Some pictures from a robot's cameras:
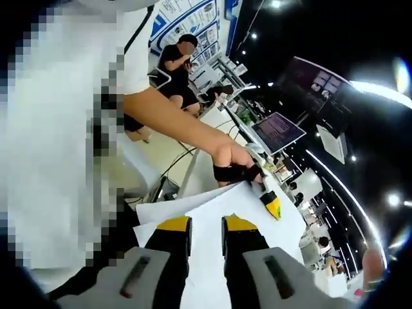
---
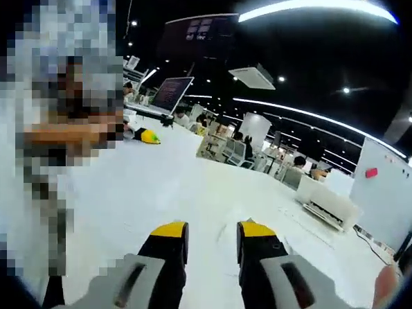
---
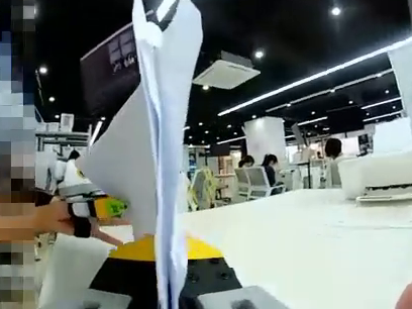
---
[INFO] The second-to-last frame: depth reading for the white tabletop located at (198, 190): 38.9 centimetres
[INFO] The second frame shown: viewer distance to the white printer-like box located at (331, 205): 49.7 centimetres
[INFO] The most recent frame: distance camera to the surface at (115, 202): 24.9 centimetres
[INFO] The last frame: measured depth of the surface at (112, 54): 88.5 centimetres
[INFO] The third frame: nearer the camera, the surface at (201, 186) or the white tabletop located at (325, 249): the white tabletop located at (325, 249)
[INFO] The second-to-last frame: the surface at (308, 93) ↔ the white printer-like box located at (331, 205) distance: 346.9 centimetres
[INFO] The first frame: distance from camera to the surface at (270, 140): 68.2 centimetres
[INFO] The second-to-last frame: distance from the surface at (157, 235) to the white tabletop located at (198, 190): 31.2 centimetres
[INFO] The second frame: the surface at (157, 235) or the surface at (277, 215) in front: the surface at (157, 235)
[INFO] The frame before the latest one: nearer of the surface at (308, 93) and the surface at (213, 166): the surface at (213, 166)
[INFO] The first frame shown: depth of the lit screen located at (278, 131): 68.9 centimetres
